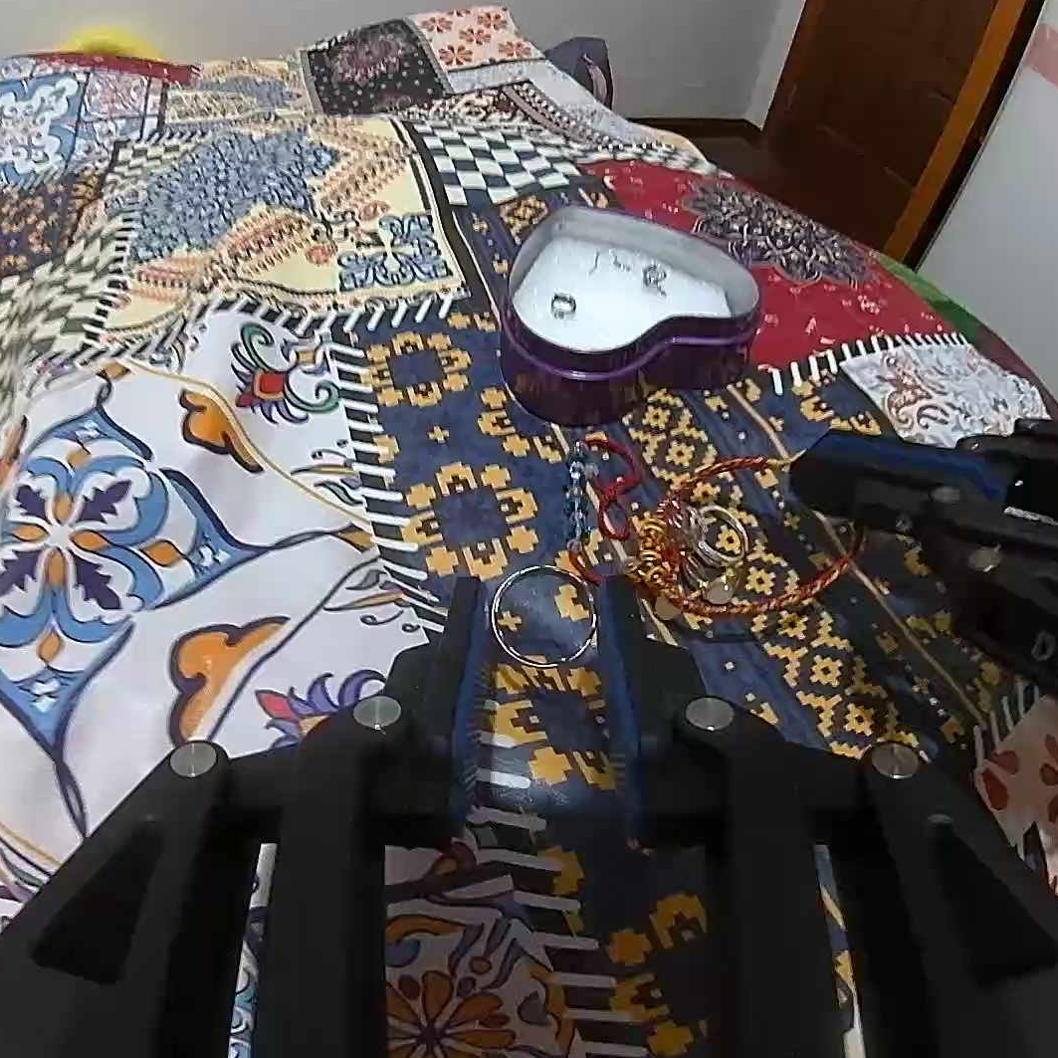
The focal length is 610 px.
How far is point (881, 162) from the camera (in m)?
1.536
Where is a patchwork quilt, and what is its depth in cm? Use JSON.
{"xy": [194, 442], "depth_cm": 16.3}
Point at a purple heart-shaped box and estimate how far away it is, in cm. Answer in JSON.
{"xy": [581, 383], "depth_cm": 19.9}
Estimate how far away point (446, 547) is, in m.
0.175
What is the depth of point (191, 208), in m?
0.266
